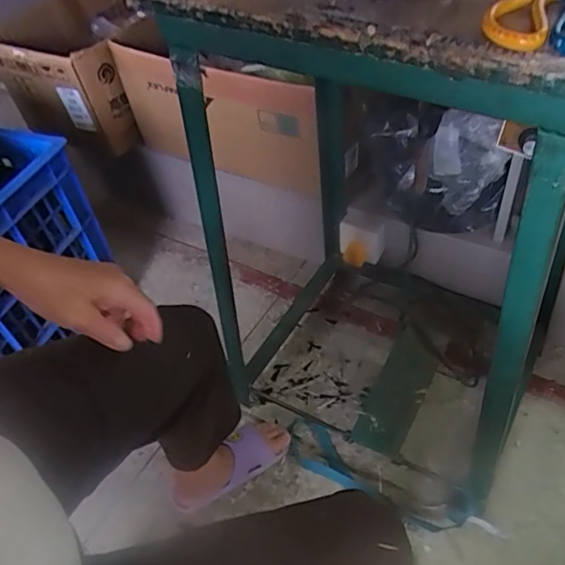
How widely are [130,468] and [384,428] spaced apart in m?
0.490

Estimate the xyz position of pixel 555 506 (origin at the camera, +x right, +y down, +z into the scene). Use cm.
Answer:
(47.3, 38.8, 87.1)

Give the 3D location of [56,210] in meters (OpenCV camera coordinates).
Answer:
(-0.431, -0.137, 1.080)

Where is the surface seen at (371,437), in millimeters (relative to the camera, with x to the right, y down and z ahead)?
(160, 275, 927)

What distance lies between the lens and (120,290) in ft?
1.516

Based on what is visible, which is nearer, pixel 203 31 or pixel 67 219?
pixel 203 31

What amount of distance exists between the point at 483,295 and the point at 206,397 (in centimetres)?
65.3

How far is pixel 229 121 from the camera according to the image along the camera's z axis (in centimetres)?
117.0

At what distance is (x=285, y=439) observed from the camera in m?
1.019

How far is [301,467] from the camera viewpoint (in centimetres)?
99.5

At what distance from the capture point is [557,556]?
824 millimetres

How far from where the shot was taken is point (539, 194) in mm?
448

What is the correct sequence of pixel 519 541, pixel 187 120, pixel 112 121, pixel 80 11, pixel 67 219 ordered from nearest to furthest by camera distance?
1. pixel 187 120
2. pixel 519 541
3. pixel 67 219
4. pixel 112 121
5. pixel 80 11

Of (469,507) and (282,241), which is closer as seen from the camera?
(469,507)

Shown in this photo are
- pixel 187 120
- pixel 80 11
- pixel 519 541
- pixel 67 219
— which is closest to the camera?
pixel 187 120

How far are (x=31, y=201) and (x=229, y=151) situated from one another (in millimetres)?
419

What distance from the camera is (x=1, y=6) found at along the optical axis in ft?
4.445

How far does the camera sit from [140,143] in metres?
1.424

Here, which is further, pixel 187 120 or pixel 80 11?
pixel 80 11

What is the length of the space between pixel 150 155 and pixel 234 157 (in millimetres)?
298

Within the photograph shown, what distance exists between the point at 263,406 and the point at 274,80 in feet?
2.121

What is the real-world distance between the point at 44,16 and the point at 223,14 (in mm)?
1107

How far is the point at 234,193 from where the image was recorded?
1327 mm
